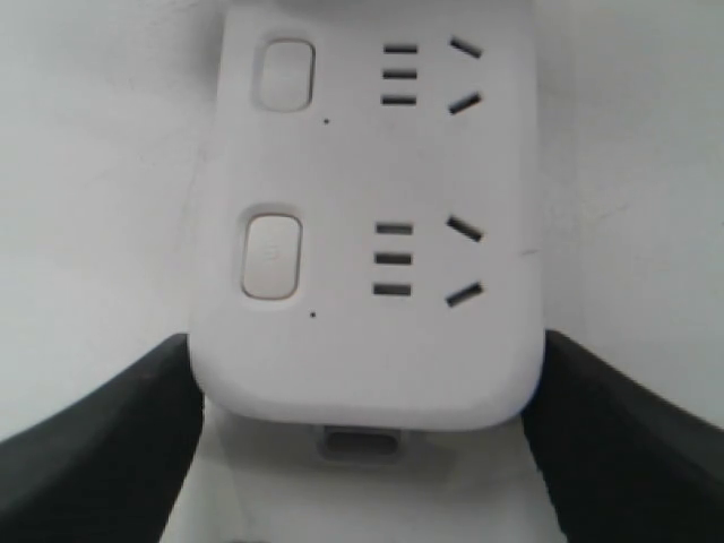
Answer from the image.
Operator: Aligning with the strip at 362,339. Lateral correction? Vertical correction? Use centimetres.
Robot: 0.1 cm left / 2.2 cm up
